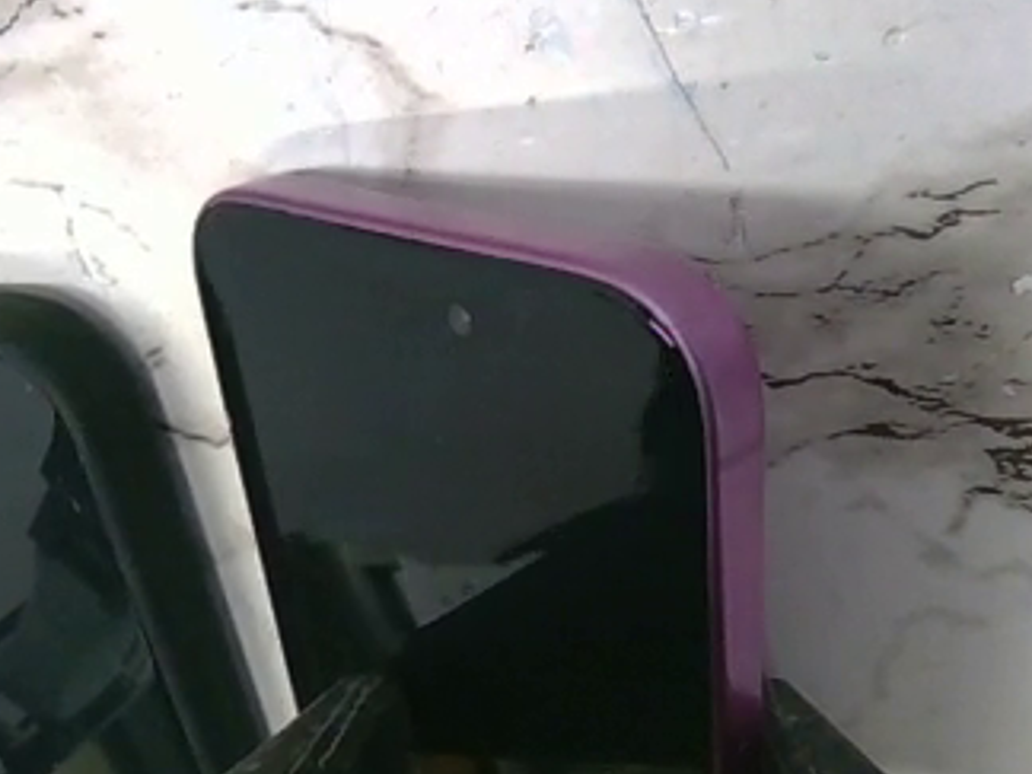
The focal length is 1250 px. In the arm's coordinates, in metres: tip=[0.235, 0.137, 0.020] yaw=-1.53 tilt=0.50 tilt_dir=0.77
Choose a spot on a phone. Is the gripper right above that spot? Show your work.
Phone: at (501, 539)
Where the gripper would land: (572, 711)
Gap right in the image ≈ -0.004 m
Gap up in the image ≈ 0.025 m
Image right, in the arm's axes = (cos(yaw), sin(yaw)) = (cos(-1.53), sin(-1.53)) = (0.041, -0.999)
Image up, in the arm's axes = (-sin(yaw), cos(yaw)) = (0.999, 0.041)
Move = gap right × image right + gap up × image up = -0.004 × (0.041, -0.999) + 0.025 × (0.999, 0.041) = (0.025, 0.005) m
Target = tip + move = (0.235, 0.137) + (0.025, 0.005) = (0.260, 0.142) m
Length of the move = √(0.025² + 0.005²) = 0.025 m
Lined up (within 0.02 m)? 0.025 ≥ 0.02, so no
